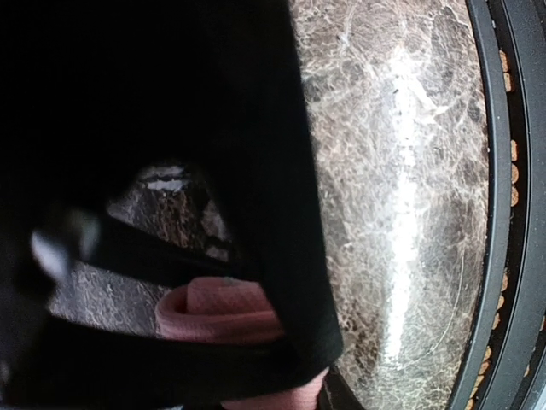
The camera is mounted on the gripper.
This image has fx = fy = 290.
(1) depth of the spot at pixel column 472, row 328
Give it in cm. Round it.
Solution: about 9 cm
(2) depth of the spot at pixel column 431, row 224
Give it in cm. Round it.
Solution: about 9 cm
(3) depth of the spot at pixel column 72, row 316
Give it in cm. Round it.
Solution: about 12 cm
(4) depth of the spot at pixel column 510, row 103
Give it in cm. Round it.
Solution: about 8 cm
